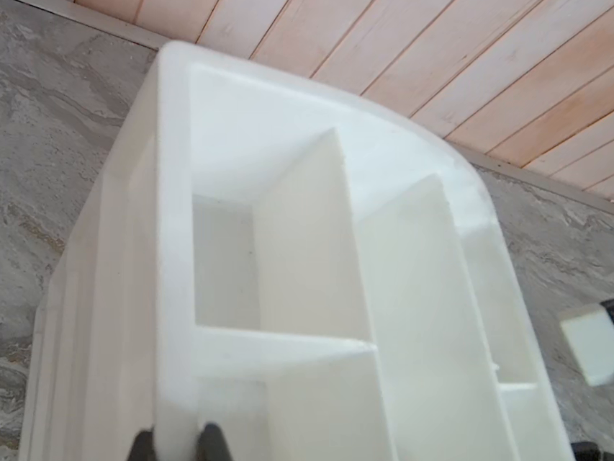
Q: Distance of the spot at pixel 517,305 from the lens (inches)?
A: 8.3 in
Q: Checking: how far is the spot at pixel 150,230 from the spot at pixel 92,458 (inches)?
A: 2.4 in
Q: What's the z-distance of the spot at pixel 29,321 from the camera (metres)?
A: 0.305 m
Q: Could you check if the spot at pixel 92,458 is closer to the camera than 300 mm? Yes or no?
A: yes
